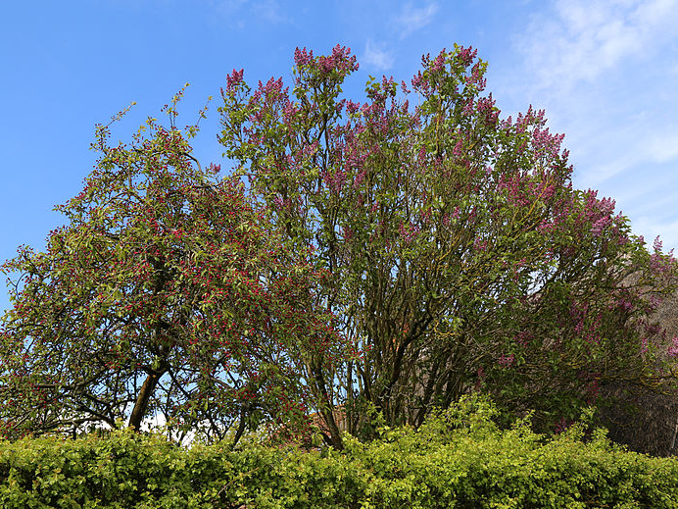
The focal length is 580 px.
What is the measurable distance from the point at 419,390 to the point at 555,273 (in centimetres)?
369

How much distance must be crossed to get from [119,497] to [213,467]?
784mm

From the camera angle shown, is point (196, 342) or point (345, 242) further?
point (345, 242)

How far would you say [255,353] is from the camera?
7.00m

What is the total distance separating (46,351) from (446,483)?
4987 millimetres

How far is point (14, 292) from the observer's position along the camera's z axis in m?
7.38

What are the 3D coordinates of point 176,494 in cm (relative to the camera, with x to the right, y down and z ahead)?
(-133, 197, 475)

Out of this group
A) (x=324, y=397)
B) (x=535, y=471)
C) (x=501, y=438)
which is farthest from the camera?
(x=324, y=397)

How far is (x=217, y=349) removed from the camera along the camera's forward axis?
6758 millimetres

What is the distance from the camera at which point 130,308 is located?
6641 mm

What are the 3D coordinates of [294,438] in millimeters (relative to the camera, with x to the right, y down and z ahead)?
(-532, 2195, 6907)

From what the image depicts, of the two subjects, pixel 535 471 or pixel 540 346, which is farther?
pixel 540 346

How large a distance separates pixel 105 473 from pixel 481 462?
3.64 m

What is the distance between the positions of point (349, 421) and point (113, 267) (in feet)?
15.2

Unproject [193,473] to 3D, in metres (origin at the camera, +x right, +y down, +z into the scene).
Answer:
(-1.25, 1.87, 4.96)

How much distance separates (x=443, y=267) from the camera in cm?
854

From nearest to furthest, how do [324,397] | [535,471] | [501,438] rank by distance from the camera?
[535,471] < [501,438] < [324,397]

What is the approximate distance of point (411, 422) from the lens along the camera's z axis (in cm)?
990

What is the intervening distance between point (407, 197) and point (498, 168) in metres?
1.64

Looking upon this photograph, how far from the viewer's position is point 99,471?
4.60 m

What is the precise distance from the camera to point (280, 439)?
6792 mm

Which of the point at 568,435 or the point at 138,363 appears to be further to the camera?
the point at 568,435

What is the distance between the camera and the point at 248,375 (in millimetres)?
6886
